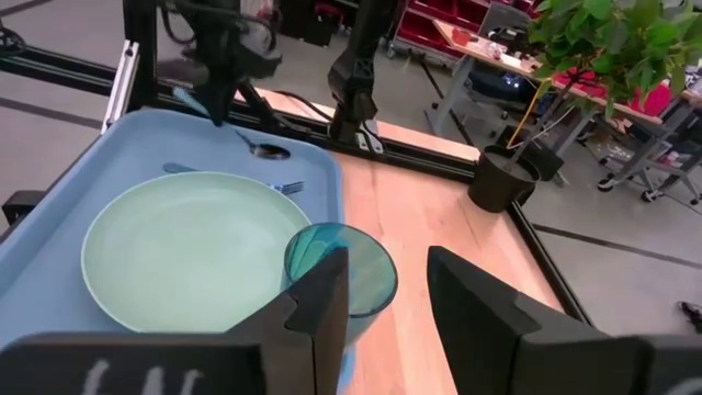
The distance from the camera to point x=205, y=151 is 56 cm.
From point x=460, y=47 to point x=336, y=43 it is 191 cm.
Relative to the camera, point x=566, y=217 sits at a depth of 257 cm.
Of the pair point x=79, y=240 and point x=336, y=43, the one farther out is point x=336, y=43.
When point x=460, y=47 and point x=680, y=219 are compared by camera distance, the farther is point x=680, y=219.
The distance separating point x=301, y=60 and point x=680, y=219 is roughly 377 cm.
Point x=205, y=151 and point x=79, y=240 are 22 cm apart.
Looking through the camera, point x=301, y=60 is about 332 cm away.
